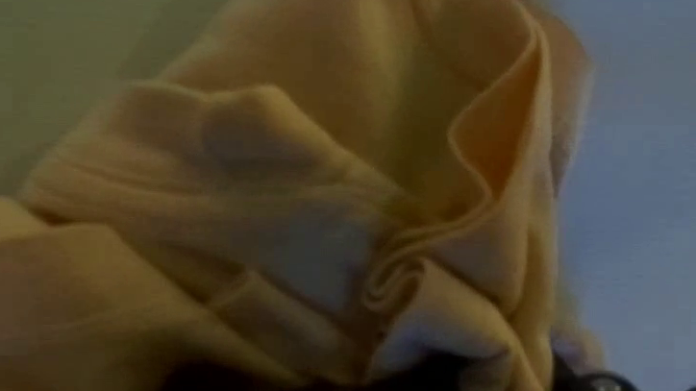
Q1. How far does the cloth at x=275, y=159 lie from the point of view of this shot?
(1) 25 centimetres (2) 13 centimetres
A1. 2

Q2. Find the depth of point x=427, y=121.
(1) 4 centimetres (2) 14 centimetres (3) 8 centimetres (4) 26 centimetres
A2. 2

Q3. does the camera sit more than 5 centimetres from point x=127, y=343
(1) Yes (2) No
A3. 1

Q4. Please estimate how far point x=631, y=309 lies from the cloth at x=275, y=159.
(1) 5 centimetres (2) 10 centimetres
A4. 2

